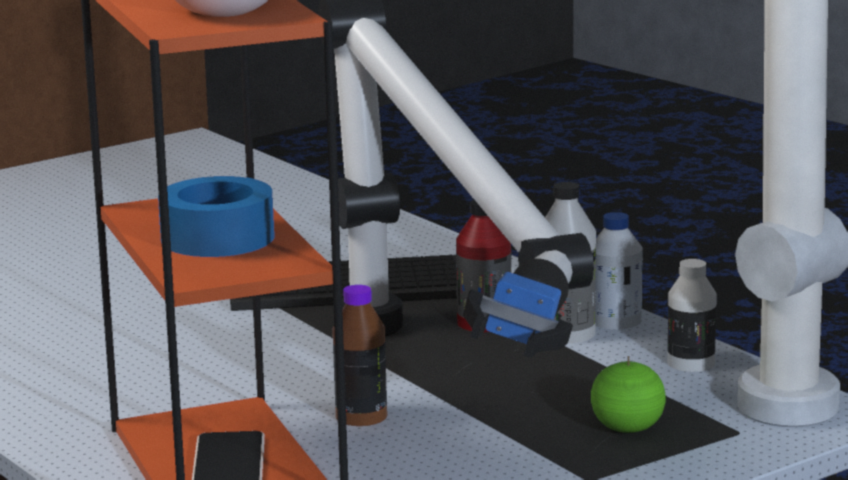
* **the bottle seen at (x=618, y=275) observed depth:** 2.73 meters
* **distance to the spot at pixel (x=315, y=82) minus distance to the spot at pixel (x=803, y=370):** 4.12 meters
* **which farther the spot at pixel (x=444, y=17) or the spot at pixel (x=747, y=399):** the spot at pixel (x=444, y=17)
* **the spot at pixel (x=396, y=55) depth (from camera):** 2.63 meters
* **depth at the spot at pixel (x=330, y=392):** 2.59 meters
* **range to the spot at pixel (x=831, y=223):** 2.45 meters
